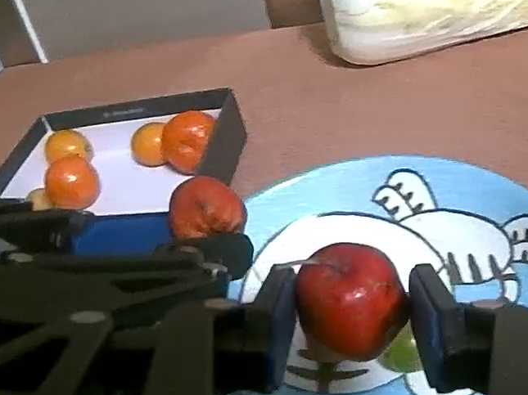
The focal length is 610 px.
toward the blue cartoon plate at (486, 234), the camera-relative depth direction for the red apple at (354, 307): farther
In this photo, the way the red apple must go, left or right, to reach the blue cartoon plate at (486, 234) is right.
